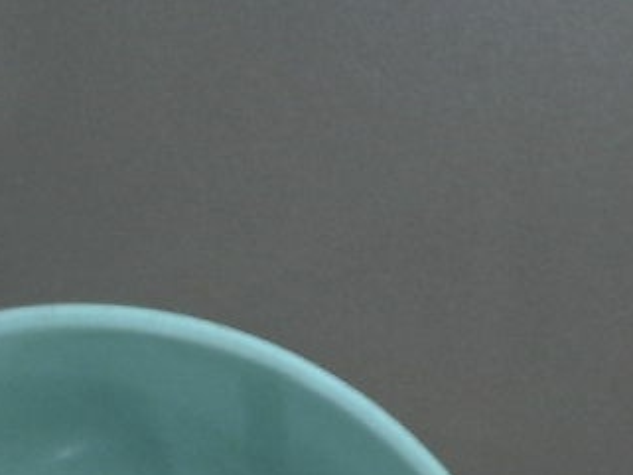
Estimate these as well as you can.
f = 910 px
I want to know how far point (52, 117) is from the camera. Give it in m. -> Somewhere near 0.183 m.
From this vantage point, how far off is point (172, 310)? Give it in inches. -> 7.1 in or so.
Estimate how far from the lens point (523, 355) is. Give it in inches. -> 7.0 in, roughly.
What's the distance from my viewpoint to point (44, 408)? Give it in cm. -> Close to 16.9 cm.
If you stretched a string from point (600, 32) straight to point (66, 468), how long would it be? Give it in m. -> It's about 0.135 m.
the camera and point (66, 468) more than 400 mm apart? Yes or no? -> no
